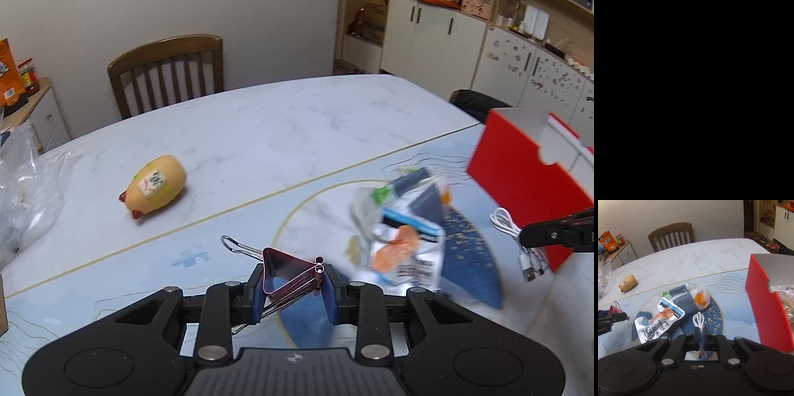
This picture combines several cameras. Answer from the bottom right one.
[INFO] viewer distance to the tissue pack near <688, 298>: 0.242 metres
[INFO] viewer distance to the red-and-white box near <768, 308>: 0.161 metres
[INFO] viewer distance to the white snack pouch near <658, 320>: 0.229 metres
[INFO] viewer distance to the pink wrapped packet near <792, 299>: 0.192 metres
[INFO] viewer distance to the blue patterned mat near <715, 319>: 0.251 metres
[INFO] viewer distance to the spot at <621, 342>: 0.249 metres
